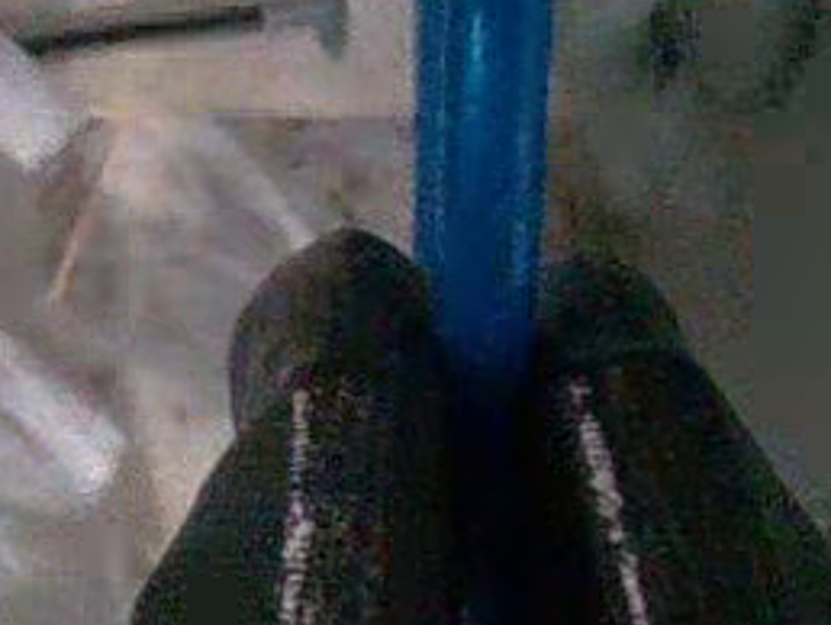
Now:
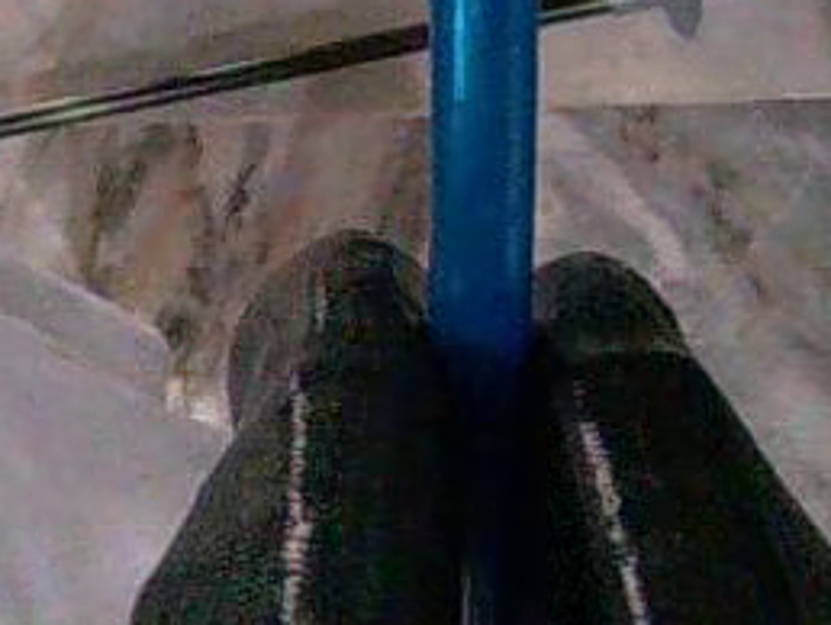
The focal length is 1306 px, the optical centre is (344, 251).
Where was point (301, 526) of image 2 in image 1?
on the gripper
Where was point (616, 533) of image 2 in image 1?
on the gripper
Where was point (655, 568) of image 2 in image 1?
on the gripper
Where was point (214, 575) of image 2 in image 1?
on the gripper
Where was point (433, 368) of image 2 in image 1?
on the gripper
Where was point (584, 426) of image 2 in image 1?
on the gripper
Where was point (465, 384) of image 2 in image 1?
on the gripper
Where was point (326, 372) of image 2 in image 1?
on the gripper
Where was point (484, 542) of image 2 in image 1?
on the gripper
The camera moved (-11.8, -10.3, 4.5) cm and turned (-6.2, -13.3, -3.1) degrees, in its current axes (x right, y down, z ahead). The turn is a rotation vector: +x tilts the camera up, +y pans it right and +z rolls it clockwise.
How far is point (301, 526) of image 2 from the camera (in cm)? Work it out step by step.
In image 1: it moves with the camera, so can't triangulate
Depth by eye ≈ 6.4 cm
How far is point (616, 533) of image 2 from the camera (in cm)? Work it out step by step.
In image 1: it moves with the camera, so can't triangulate
Depth by eye ≈ 6.5 cm
